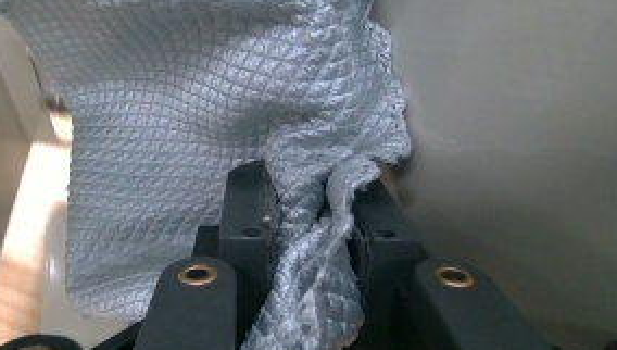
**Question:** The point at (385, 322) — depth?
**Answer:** Around 8 cm.

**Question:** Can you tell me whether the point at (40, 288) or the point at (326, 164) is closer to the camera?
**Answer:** Looks like the point at (326, 164).

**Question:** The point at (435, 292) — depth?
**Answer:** Somewhere near 7 cm.

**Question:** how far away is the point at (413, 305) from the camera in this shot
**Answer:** Roughly 7 cm from the viewpoint.

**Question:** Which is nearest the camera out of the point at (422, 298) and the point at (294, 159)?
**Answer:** I'd say the point at (422, 298).

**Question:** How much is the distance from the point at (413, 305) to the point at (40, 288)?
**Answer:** 13 cm or so.

